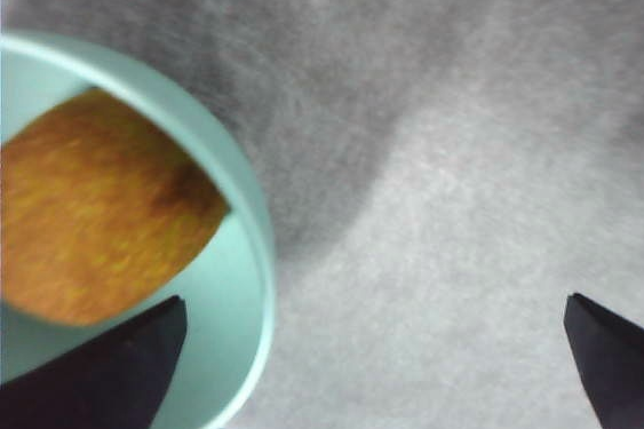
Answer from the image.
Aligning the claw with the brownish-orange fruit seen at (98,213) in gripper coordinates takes 66 millimetres to the left and 22 millimetres up.
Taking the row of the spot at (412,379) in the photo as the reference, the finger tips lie above it.
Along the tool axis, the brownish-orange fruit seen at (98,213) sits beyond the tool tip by 8 millimetres.
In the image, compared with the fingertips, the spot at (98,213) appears higher.
